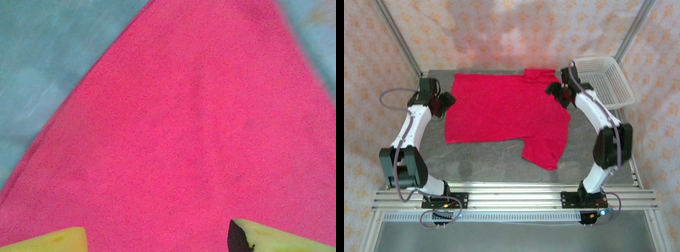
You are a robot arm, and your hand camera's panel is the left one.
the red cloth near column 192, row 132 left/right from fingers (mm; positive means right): +44
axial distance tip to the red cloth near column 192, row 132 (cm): 20.0
